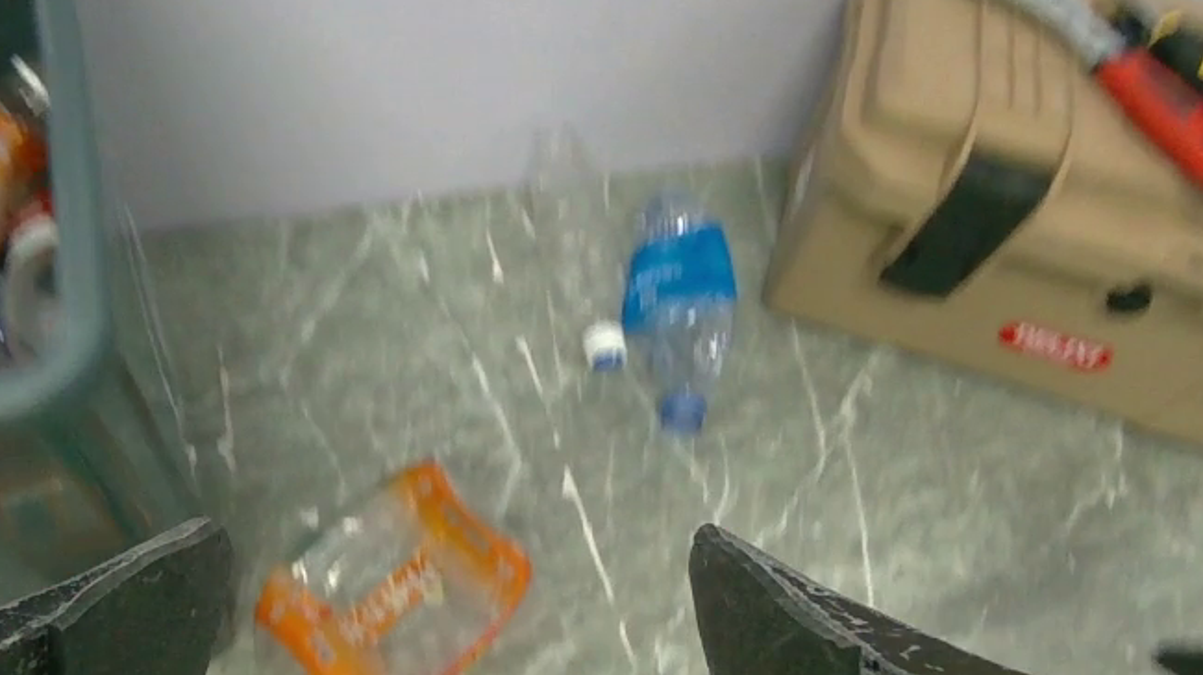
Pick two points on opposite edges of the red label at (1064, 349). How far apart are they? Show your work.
Actual size ≈ 7.9 cm
Edges: (1000, 331), (1109, 362)
Size in the image = sqrt((1109 - 1000)^2 + (362 - 331)^2) = 113 px
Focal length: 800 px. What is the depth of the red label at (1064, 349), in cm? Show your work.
Depth = focal length * actual size / size in the image = 800 * 7.9 / 113 = 55.9 cm
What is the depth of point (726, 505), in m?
0.567
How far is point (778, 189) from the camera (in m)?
0.721
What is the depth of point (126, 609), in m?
0.108
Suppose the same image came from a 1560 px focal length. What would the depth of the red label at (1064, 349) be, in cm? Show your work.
Depth = focal length * actual size / size in the image = 1560 * 7.9 / 113 = 109.1 cm
